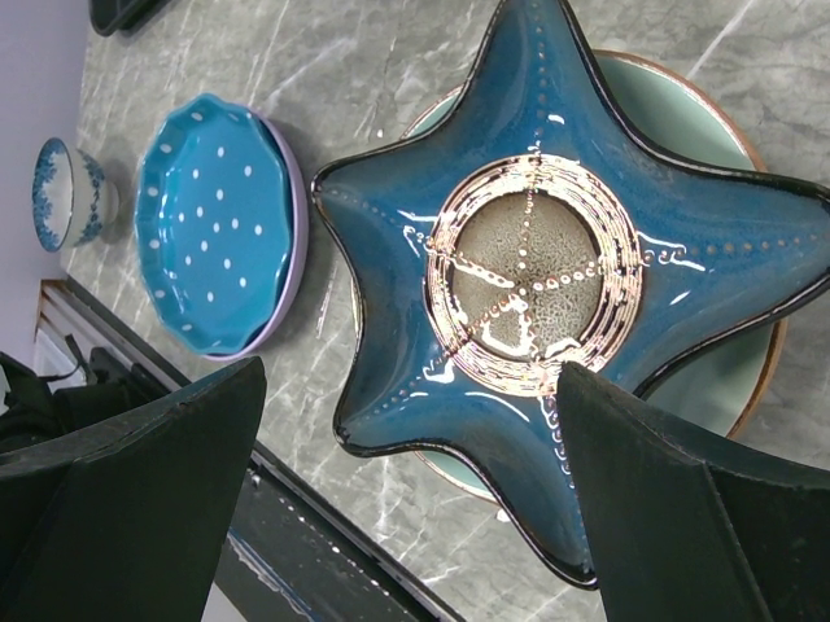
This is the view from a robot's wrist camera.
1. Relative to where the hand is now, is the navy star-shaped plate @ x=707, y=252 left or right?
Right
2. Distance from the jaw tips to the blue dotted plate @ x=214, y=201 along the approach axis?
24.0 cm
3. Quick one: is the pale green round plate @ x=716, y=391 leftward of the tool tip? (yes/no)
No
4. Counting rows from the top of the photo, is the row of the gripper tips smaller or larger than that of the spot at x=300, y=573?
Smaller
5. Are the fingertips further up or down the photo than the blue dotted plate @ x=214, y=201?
Down
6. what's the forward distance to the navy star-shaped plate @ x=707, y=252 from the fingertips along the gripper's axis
4.4 cm
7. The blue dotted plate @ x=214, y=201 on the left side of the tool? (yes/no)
Yes
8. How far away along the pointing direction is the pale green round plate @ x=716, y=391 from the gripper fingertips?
1.0 cm
